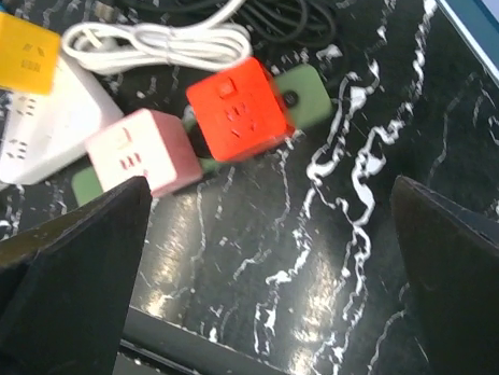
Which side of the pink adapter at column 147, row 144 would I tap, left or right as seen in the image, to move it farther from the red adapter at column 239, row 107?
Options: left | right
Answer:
right
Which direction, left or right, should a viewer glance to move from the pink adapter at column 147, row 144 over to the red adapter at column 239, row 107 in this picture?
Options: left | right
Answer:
right
